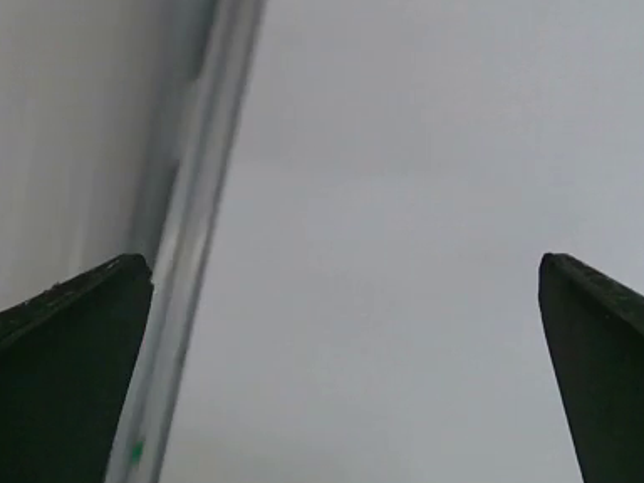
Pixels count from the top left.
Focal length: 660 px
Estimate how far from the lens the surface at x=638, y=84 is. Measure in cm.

approximately 42.7 cm

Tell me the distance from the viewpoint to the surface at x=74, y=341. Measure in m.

approximately 0.118 m

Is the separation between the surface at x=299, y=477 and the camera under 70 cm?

yes

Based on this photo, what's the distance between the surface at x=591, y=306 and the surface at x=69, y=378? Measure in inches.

approximately 3.6 in

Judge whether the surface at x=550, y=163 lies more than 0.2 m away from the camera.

yes

